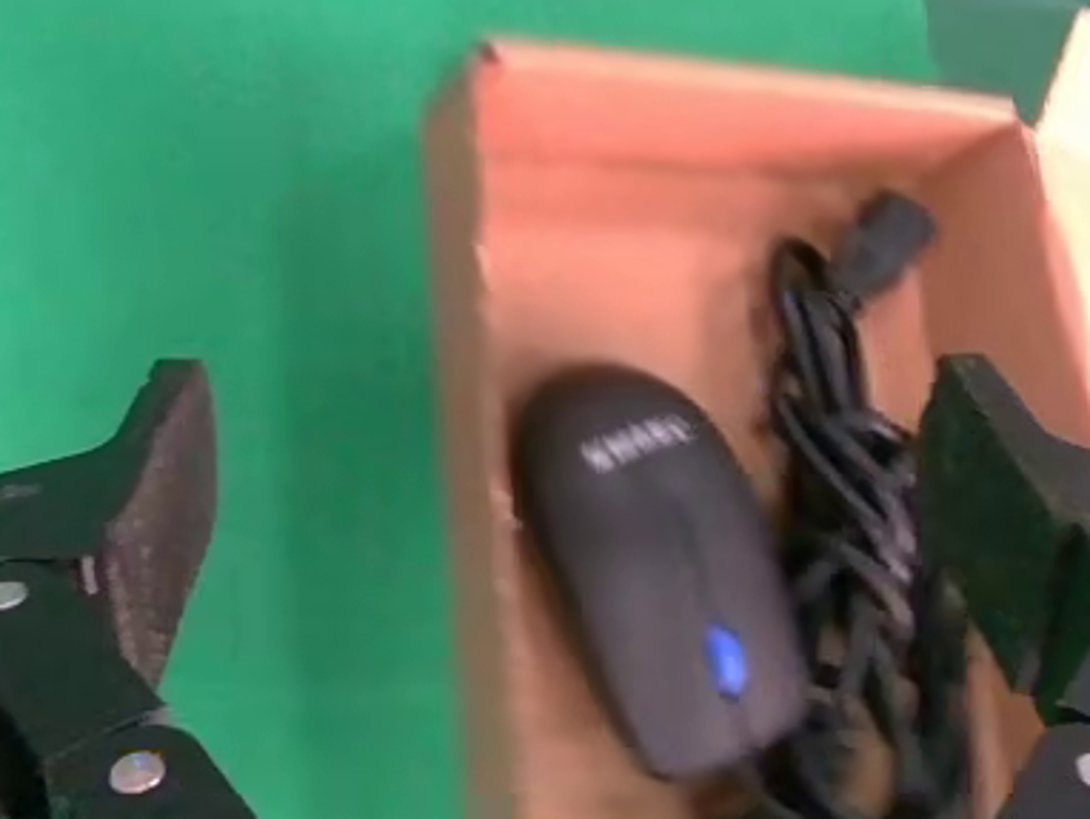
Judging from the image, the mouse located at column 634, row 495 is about 10.5 centimetres long.
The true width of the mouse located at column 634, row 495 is 5.7 centimetres.
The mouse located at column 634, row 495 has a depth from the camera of 30.2 centimetres.
